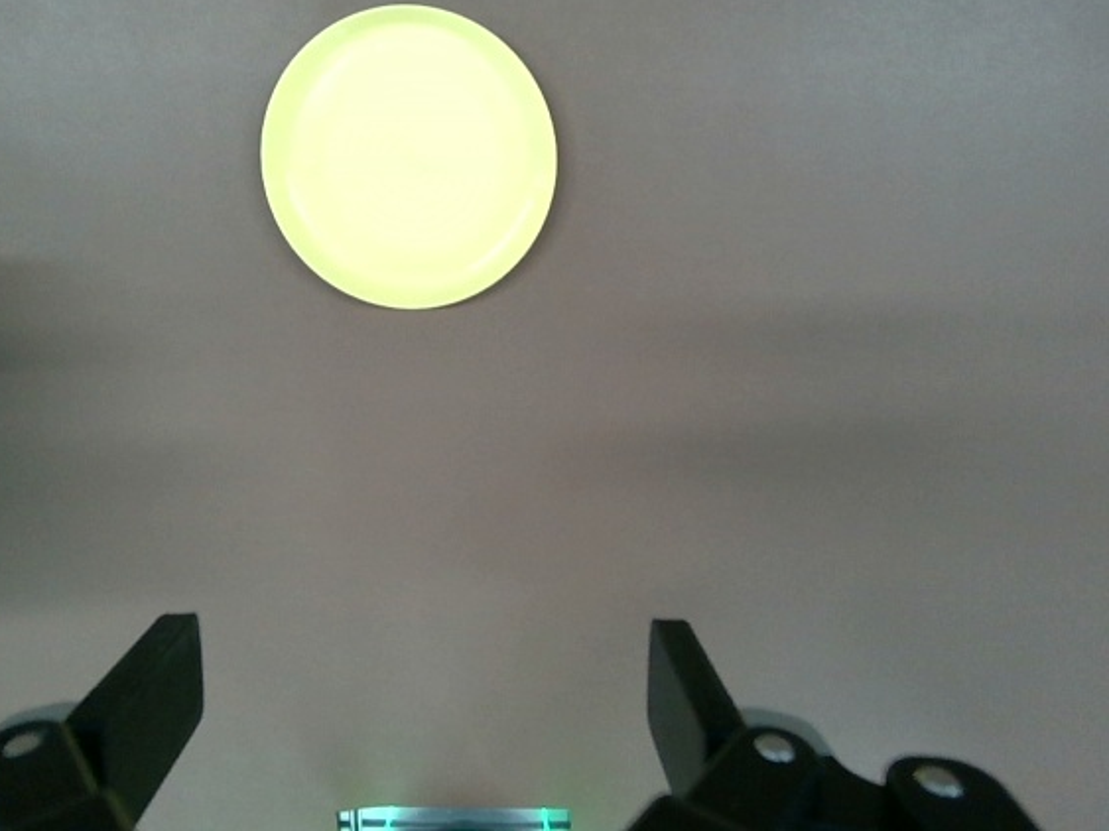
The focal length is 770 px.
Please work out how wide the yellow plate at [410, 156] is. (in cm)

Around 18.7cm.

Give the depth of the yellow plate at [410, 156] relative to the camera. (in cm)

Around 49.0cm.

